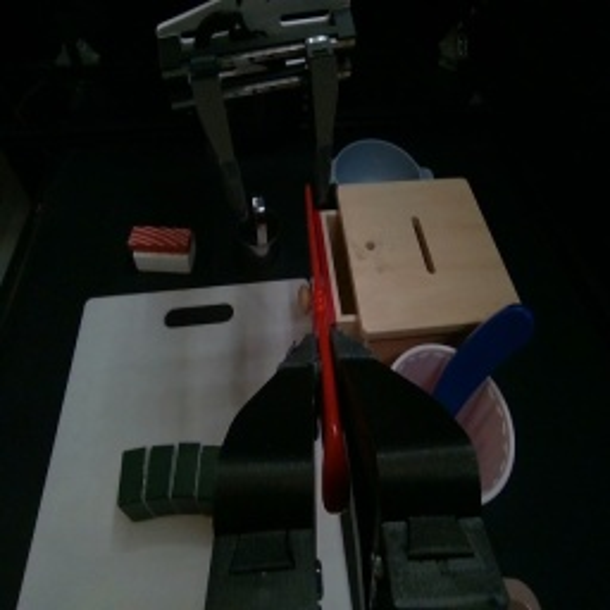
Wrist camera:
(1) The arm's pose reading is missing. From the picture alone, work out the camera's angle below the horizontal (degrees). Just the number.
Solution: 51
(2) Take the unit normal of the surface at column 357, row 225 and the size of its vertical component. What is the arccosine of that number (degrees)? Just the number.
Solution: 4
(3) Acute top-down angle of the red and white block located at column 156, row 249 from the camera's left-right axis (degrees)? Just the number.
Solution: 1
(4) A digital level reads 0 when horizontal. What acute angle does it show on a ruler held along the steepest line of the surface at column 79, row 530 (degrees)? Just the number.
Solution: 2
